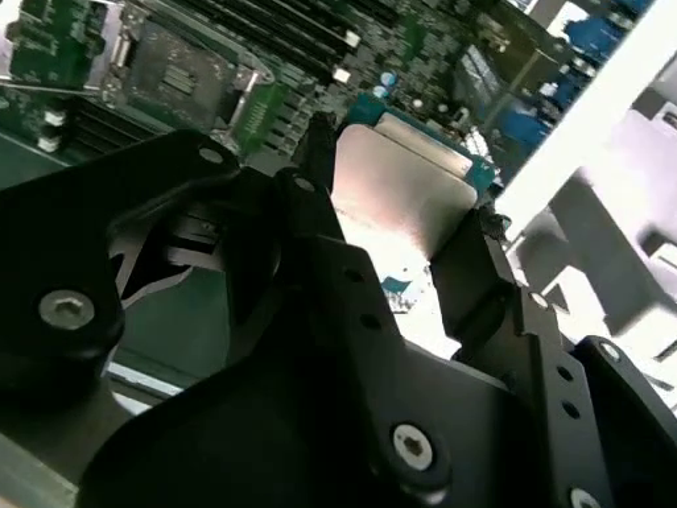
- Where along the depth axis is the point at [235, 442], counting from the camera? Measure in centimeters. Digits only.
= 6.3
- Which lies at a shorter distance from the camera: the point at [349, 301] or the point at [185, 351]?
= point at [349, 301]
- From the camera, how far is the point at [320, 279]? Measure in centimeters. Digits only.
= 8.3
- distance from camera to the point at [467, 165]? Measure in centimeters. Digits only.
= 14.0
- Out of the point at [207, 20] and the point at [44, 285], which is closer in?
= point at [44, 285]
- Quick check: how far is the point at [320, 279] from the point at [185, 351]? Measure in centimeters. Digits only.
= 42.2
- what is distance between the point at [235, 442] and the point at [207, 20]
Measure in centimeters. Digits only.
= 29.7
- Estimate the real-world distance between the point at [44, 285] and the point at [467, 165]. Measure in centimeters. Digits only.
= 10.6
